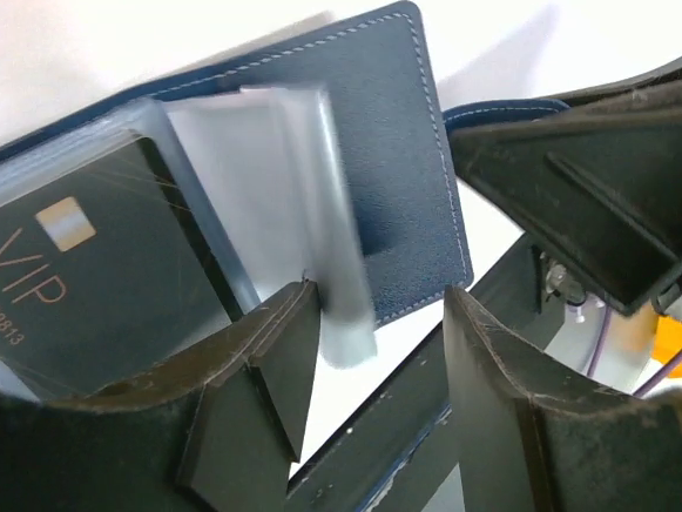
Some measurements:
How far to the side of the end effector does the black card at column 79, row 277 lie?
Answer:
Left 7.6 cm.
